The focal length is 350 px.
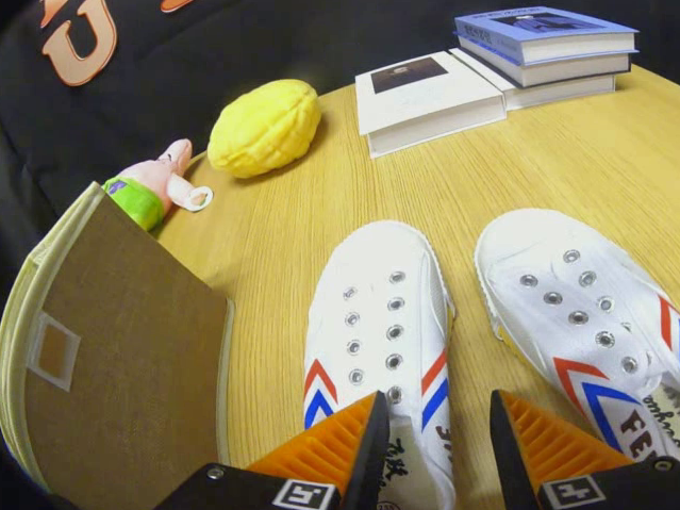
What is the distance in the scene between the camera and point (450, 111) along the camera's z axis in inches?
12.58

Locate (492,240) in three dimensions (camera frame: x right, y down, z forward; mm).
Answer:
(82, -10, 177)

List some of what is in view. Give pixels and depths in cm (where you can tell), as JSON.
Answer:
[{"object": "brown fabric storage box", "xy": [120, 367]}, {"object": "white book", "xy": [428, 99], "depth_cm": 34.8}, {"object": "yellow lumpy soft toy", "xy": [265, 129], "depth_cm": 38.1}]

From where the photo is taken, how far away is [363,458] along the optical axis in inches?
3.68

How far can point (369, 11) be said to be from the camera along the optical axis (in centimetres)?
52.3

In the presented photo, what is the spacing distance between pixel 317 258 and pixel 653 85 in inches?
19.18

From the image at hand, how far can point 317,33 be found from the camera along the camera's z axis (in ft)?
1.86

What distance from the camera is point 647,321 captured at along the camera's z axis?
4.16 inches

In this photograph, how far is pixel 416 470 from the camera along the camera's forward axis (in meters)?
0.11

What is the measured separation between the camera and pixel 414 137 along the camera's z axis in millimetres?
348

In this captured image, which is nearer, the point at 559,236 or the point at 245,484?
the point at 245,484

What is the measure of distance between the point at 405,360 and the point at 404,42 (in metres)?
0.69

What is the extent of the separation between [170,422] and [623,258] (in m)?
0.29

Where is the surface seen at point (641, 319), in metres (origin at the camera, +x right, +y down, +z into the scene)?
(0.129, 0.034, 0.108)

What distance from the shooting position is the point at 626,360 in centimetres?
10.4

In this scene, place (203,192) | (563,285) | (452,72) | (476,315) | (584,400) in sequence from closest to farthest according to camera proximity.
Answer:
(584,400) → (563,285) → (476,315) → (452,72) → (203,192)

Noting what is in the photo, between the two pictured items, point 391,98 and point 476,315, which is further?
point 391,98

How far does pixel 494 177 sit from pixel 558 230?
0.13m
